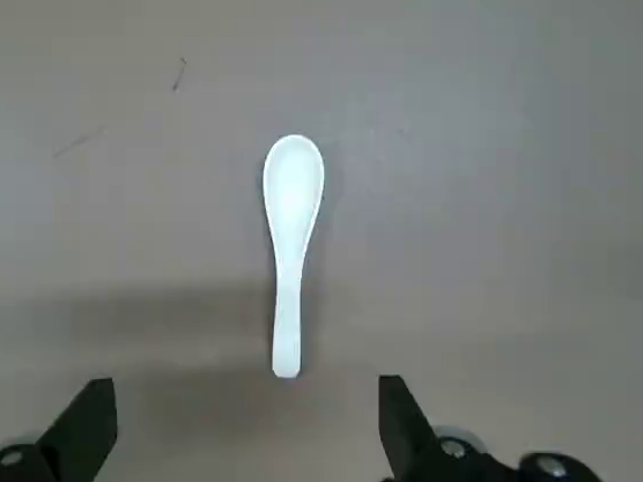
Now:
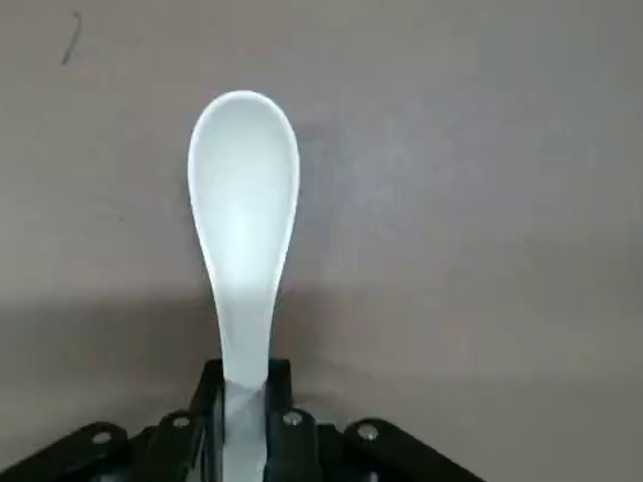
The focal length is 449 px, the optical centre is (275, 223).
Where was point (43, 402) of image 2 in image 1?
[159, 292]
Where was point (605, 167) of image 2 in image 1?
[497, 162]
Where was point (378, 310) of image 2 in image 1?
[356, 244]
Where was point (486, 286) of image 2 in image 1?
[420, 231]
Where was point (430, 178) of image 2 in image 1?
[390, 166]
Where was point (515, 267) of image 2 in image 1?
[438, 221]
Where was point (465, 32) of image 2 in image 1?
[415, 77]
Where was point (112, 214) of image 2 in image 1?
[200, 183]
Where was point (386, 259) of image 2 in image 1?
[361, 214]
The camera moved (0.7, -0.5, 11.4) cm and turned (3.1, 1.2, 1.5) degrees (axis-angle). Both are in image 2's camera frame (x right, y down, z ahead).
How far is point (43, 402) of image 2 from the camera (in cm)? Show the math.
Match in image 1: (159, 292)
Lens distortion: small
Without the rotation = (159, 292) rotated by (-3.1, -1.2, -1.5) degrees = (150, 321)
Shift in x = 150 − 43 = 107 px
Pixels from centre = 150 − 275 = -125 px
Depth = (focal length × move right − pixels from centre × move ahead) ÷ shift = (449 × 0.7 − (-125) × 11.4) ÷ 107 = (314.3 − (-1425)) ÷ 107 = 1739.3 ÷ 107 = 16.3 cm
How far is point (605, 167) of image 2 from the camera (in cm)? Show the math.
Match in image 1: (497, 162)
Lens distortion: small
Without the rotation = (497, 162) rotated by (-3.1, -1.2, -1.5) degrees = (483, 182)
Shift in x = 483 − 605 = -122 px
Pixels from centre = 483 − 275 = 208 px
Depth = (focal length × move right − pixels from centre × move ahead) ÷ shift = (449 × 0.7 − 208 × 11.4) ÷ (-122) = (314.3 − 2371.2) ÷ (-122) = -2056.9 ÷ (-122) = 16.9 cm
